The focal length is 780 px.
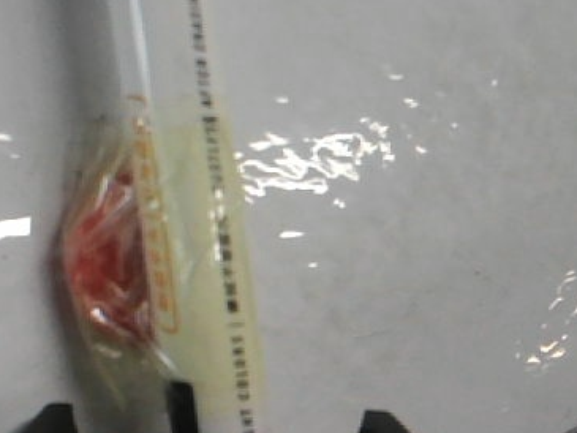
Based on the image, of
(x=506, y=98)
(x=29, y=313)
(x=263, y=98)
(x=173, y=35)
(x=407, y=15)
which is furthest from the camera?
(x=506, y=98)

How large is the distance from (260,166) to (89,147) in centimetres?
3.9

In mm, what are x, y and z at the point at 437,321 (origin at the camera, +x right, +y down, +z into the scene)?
(36, 26, 193)

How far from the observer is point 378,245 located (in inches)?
7.11

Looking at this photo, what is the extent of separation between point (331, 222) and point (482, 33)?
6.4 cm

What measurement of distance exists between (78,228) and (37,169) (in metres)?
0.015

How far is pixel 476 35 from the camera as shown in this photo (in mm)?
196

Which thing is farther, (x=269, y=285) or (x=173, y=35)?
(x=269, y=285)

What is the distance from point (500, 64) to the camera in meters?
0.202

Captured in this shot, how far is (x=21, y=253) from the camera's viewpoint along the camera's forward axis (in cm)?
12.9

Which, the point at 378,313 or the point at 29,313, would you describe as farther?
the point at 378,313

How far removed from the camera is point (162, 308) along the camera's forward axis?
11.1cm

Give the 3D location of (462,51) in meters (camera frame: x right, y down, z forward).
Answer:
(0.041, -0.039, 0.193)

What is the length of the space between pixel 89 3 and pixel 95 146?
25 mm

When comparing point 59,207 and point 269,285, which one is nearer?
point 59,207

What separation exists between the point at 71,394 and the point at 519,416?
0.126 m

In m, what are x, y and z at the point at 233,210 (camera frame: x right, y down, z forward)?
(-0.008, -0.001, 0.112)

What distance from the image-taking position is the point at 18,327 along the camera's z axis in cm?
13.0

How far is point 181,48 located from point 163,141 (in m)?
0.014

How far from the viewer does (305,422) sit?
0.171 meters

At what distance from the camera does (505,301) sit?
0.682ft

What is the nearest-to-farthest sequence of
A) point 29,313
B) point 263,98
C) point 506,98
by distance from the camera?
point 29,313 → point 263,98 → point 506,98

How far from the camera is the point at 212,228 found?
110mm
